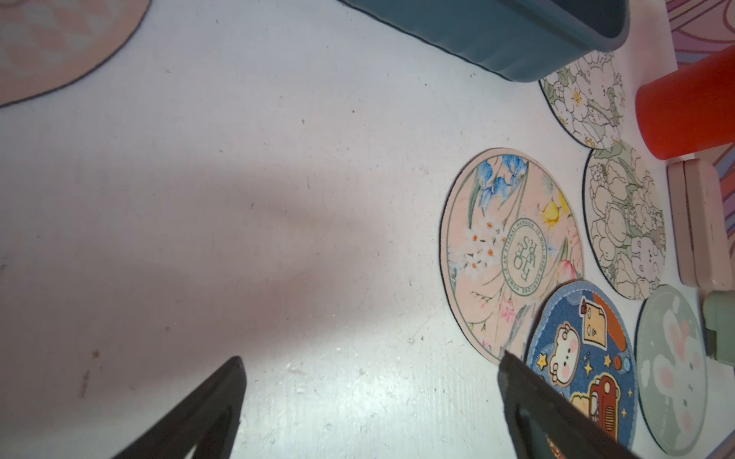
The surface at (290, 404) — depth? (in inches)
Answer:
5.5 inches
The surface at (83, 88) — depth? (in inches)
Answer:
4.7 inches
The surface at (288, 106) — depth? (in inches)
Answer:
6.2 inches
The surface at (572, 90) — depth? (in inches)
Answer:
11.4 inches
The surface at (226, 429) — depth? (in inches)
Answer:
3.3 inches
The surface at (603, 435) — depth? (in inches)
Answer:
2.4 inches
